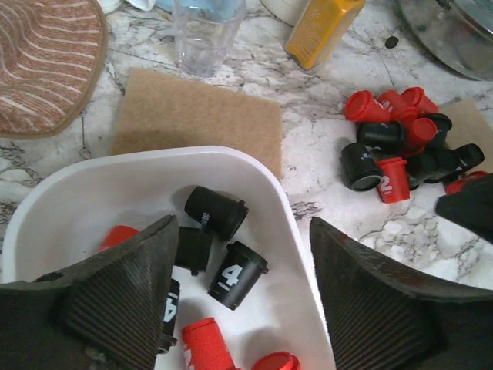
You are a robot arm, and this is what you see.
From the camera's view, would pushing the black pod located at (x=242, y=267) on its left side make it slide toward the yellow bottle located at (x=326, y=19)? yes
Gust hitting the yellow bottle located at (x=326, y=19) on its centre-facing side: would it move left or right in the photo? right
